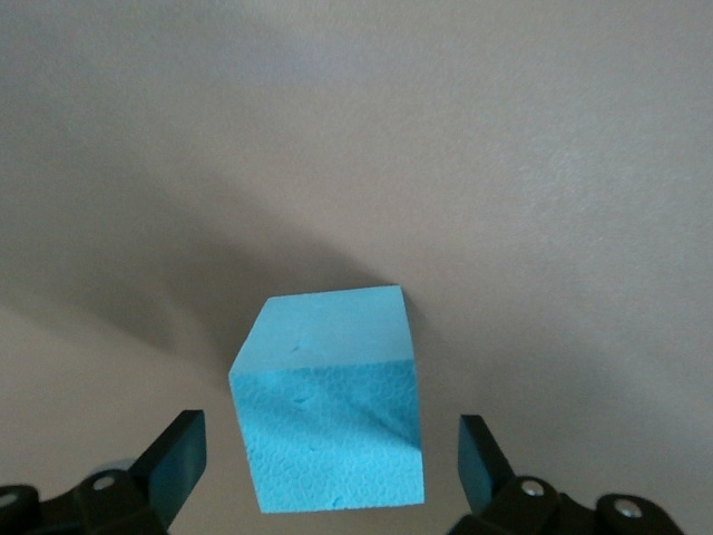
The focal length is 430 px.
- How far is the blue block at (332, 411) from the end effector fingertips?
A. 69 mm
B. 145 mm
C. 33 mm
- C.
